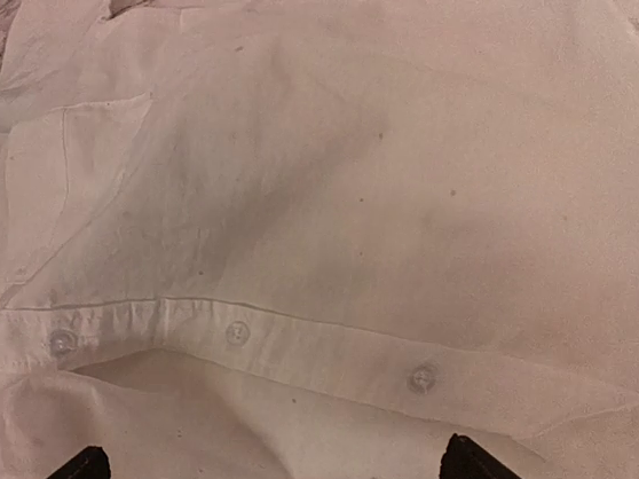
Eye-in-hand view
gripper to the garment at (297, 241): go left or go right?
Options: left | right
right
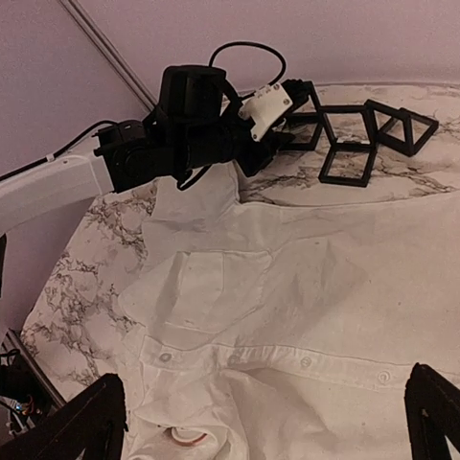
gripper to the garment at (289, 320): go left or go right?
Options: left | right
right
